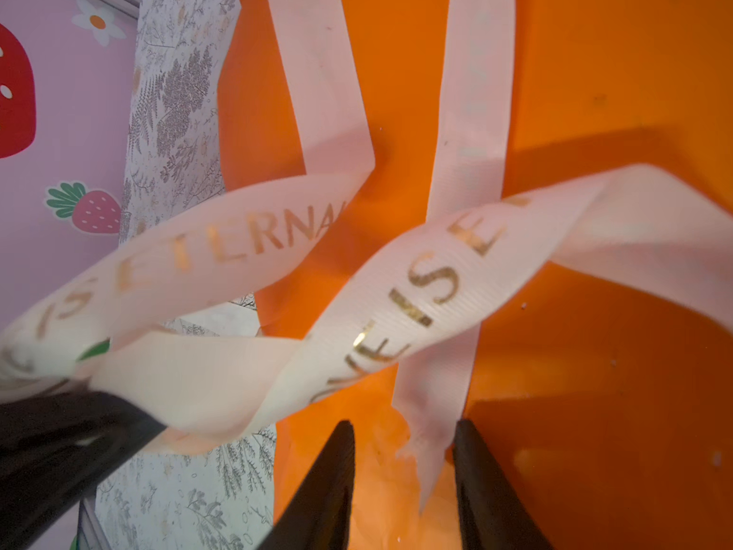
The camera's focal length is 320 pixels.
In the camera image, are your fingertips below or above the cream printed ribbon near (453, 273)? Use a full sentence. The fingertips appear below the cream printed ribbon near (453, 273) in the camera image.
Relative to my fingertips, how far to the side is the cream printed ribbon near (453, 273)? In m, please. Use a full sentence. Seen from the wrist camera, the cream printed ribbon near (453, 273) is offset from the fingertips by 0.009 m to the right.
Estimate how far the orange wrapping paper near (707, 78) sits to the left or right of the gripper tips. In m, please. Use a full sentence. The off-center distance of the orange wrapping paper from the gripper centerline is 0.056 m to the right.
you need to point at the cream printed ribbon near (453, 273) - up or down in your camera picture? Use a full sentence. In image space, the end effector points at the cream printed ribbon near (453, 273) after moving up.
